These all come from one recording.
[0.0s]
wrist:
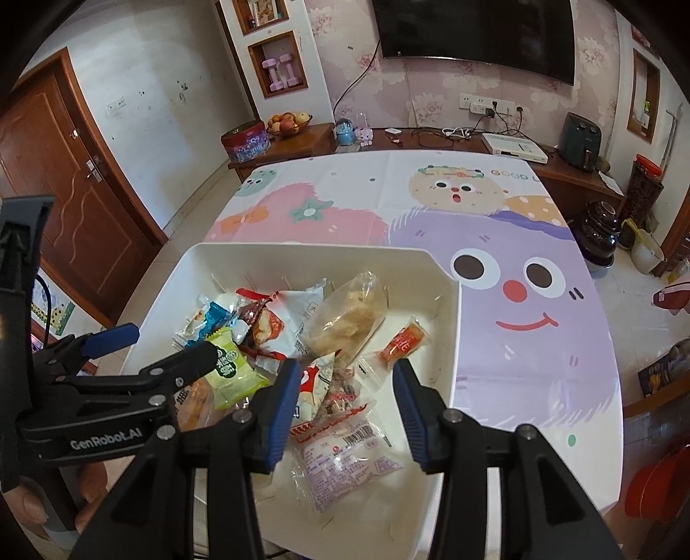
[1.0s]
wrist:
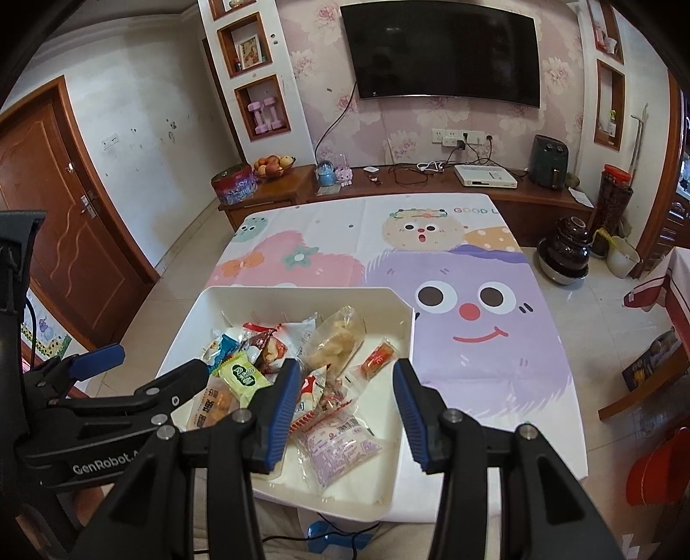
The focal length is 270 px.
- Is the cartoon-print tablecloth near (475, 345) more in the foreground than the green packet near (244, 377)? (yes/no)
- no
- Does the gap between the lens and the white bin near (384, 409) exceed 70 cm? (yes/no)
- no
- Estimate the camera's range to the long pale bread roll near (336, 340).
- 31.3 cm
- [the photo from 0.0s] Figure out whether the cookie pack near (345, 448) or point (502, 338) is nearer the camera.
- the cookie pack near (345, 448)
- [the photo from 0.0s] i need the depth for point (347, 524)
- 16.7 cm
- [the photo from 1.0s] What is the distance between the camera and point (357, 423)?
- 25.9 cm
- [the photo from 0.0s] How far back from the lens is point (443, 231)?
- 34.6 cm
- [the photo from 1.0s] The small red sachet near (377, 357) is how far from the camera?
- 32.3 cm
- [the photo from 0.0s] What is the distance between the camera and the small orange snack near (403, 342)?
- 24.5 cm
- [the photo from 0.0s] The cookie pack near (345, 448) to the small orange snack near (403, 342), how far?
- 11.3 cm
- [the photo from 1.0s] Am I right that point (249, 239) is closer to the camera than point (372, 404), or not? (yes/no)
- no
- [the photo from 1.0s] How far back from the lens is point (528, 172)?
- 122.9 cm
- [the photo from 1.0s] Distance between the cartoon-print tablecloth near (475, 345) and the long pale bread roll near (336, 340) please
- 18.7 cm
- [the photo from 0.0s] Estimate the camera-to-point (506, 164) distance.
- 43.2 cm
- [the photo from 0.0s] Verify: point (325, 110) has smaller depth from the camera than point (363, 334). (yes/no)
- no
